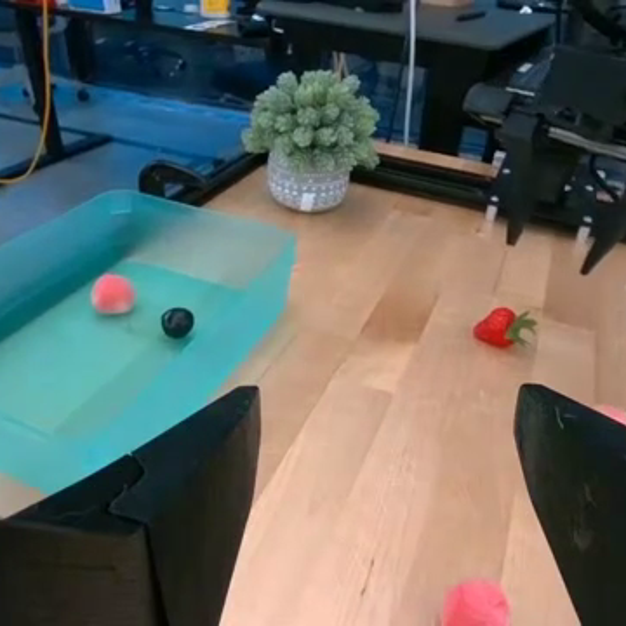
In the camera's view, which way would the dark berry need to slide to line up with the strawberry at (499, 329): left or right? Right.
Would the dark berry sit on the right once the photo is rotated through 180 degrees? Yes.
